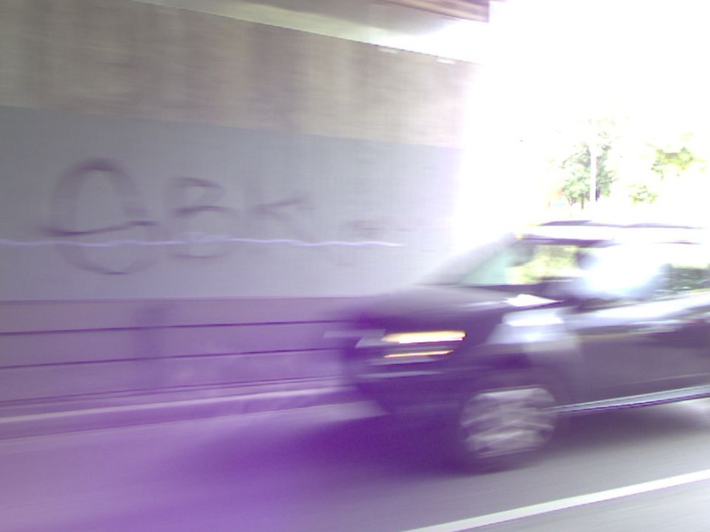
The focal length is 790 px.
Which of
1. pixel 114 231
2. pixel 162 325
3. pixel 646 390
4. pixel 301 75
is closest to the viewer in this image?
pixel 646 390

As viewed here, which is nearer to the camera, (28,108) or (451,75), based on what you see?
(28,108)

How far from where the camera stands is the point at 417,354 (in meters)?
5.77

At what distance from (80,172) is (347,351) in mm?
3583

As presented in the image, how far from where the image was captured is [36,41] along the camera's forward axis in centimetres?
855

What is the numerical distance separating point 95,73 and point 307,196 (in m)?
2.81

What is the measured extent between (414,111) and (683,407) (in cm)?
547

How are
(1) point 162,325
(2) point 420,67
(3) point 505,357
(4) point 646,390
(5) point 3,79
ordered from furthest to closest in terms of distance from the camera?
(2) point 420,67
(5) point 3,79
(1) point 162,325
(4) point 646,390
(3) point 505,357

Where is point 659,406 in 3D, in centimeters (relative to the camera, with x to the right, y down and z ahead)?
(276, 121, 699)

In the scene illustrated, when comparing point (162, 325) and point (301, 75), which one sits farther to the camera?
point (301, 75)

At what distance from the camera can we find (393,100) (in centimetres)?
1063

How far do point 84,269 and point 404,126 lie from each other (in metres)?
4.46

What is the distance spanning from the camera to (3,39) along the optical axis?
8401 mm

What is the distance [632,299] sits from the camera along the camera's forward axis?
566 centimetres

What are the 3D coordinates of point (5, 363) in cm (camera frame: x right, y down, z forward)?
(-267, 72, 631)

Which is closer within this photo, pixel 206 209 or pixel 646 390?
pixel 646 390

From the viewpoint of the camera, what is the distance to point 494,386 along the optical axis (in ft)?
17.2

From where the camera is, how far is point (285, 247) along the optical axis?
996 cm

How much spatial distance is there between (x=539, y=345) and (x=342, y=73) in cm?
596

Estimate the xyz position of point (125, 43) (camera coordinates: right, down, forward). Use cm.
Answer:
(-253, -238, 895)

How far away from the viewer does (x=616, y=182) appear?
73438 millimetres

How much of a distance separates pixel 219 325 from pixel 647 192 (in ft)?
197

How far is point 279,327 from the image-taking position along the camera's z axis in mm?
7358
